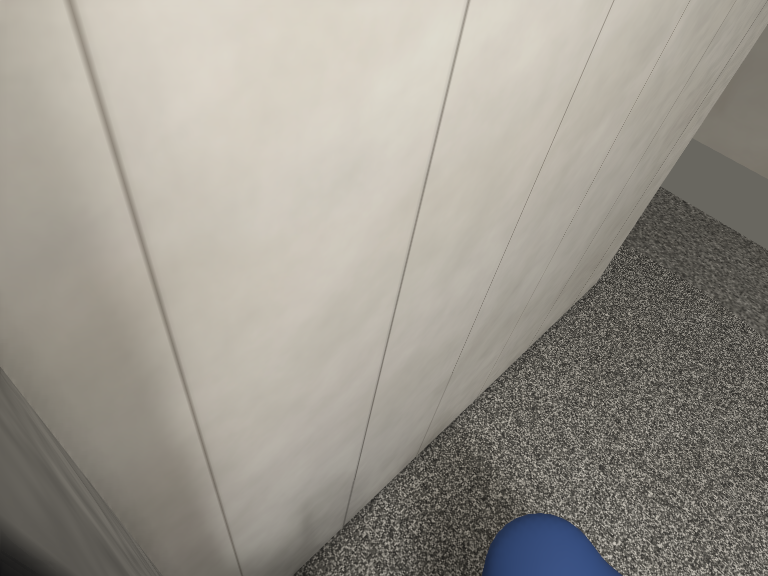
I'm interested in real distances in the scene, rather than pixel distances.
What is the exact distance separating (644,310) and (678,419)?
473 millimetres

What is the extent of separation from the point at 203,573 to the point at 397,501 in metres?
0.79

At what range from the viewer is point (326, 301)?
0.59 meters

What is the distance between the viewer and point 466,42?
1.557 feet

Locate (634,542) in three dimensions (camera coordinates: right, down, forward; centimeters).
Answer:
(72.7, 73.8, 158.6)

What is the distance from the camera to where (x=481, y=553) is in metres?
1.51

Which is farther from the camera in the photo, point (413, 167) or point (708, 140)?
point (708, 140)

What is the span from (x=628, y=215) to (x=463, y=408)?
0.81m

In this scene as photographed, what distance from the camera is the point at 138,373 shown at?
0.43m

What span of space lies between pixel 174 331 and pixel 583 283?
177.9 cm

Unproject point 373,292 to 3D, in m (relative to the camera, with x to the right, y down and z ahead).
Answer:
(-0.013, 0.005, 0.664)

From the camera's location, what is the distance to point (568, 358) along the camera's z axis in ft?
6.49

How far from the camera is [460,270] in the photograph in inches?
33.67

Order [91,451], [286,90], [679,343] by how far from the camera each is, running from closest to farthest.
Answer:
[286,90], [91,451], [679,343]

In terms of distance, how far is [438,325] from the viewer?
0.96 metres

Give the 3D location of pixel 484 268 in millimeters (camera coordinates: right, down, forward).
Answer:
(173, -34, 944)

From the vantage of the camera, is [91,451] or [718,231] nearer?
[91,451]

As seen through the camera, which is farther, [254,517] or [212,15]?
[254,517]

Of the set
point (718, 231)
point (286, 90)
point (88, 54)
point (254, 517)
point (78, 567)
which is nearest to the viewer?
point (78, 567)

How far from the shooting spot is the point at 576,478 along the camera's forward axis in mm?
1689

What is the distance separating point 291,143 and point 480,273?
0.60 m

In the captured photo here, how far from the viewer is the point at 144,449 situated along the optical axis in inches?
19.98

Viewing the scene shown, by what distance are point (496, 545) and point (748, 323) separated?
1774 millimetres
